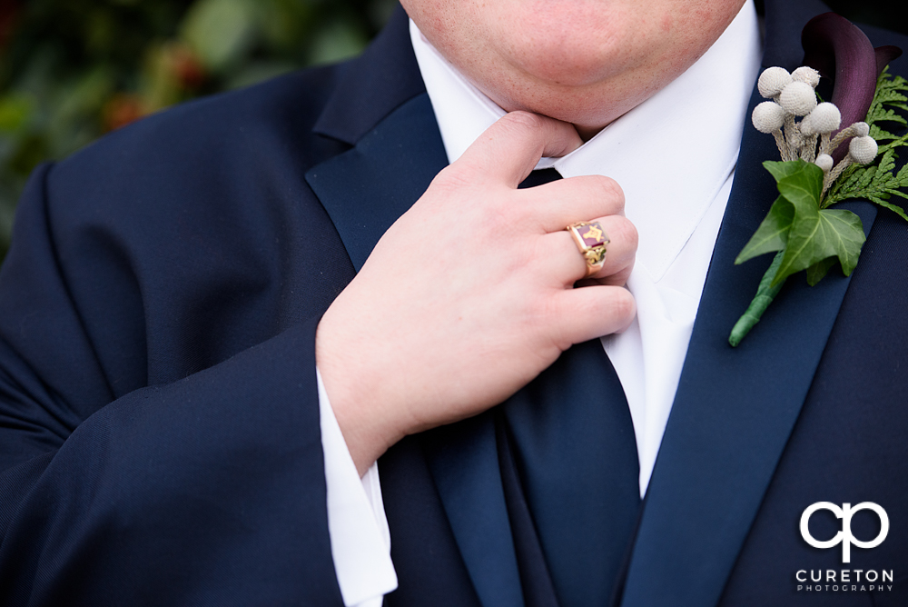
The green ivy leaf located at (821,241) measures 4 centimeters across.
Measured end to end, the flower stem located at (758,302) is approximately 4 centimeters.
